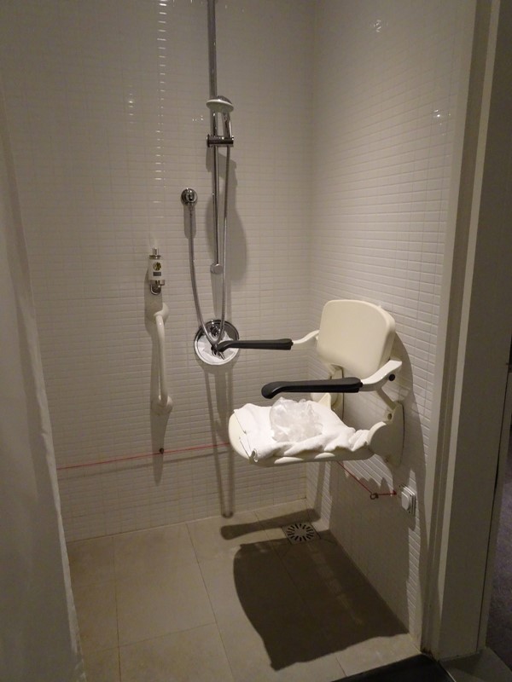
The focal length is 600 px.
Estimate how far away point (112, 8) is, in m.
1.842
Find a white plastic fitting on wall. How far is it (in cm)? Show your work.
Position in the image: (161, 384)
Opposite edges: (161, 413), (162, 303)
Size in pixels = √((162 - 161)² + (413 - 303)²) = 110 px
Actual size ≈ 38.1 cm
Depth = focal length × actual size / size in pixels = 600 × 38.1 / 110 = 207.8 cm
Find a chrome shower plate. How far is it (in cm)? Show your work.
Position in the image: (206, 347)
Opposite edges: (204, 361), (229, 322)
Size in pixels = √((229 - 204)² + (361 - 322)²) = 46 px
Actual size ≈ 16.8 cm
Depth = focal length × actual size / size in pixels = 600 × 16.8 / 46 = 219.1 cm
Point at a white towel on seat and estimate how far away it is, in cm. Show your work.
Position in the image: (317, 443)
Opposite edges: (243, 431), (366, 436)
Size in pixels = √((366 - 243)² + (436 - 431)²) = 123 px
Actual size ≈ 34.7 cm
Depth = focal length × actual size / size in pixels = 600 × 34.7 / 123 = 169.3 cm
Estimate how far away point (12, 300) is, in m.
1.094
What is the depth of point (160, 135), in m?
1.962
